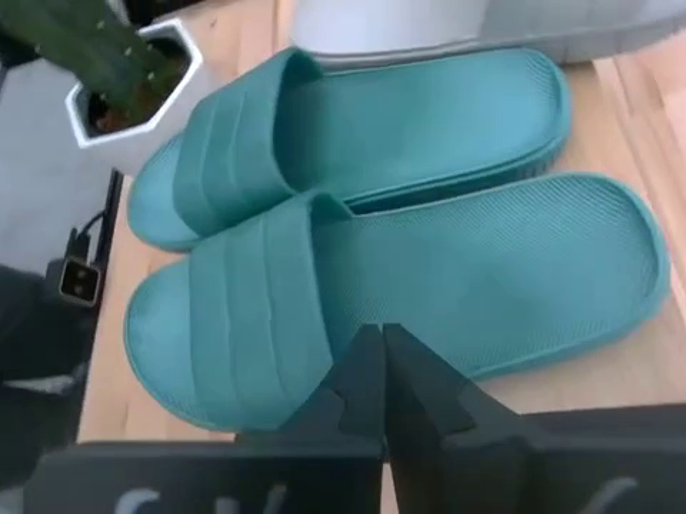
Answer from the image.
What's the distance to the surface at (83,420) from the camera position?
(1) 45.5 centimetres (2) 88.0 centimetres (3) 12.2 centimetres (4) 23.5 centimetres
(1)
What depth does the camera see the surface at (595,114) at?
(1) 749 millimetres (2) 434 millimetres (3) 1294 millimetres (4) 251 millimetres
(4)
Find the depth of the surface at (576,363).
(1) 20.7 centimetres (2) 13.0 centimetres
(1)
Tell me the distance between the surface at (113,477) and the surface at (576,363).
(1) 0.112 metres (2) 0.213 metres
(2)
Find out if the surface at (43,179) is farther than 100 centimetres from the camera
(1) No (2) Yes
(2)
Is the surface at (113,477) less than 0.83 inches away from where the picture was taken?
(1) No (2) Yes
(1)
